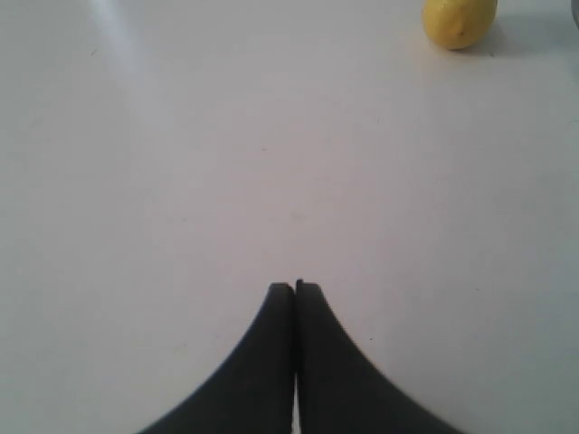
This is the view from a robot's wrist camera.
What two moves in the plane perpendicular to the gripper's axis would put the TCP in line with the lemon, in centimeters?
12.9 centimetres right, then 7.8 centimetres up

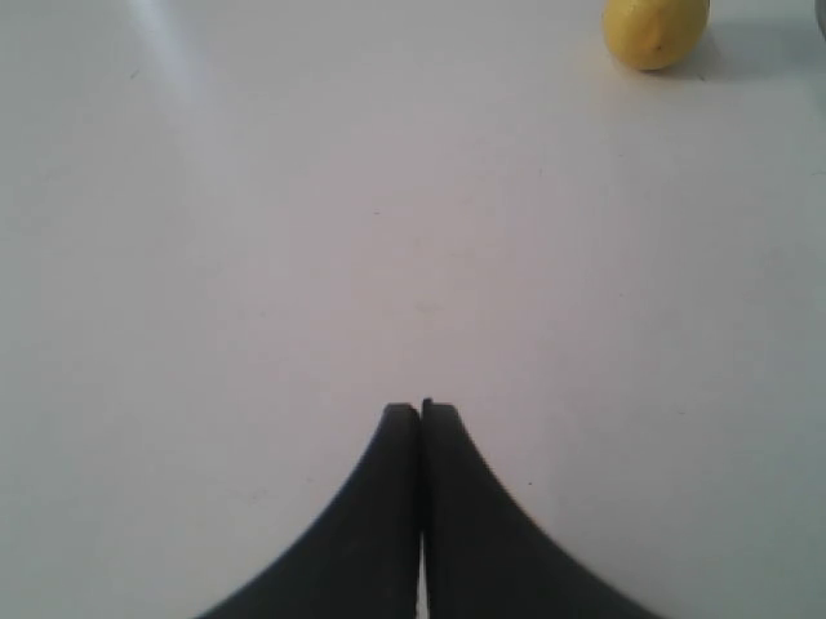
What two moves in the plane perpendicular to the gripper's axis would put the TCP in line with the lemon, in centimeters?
12.8 centimetres right, then 7.8 centimetres up

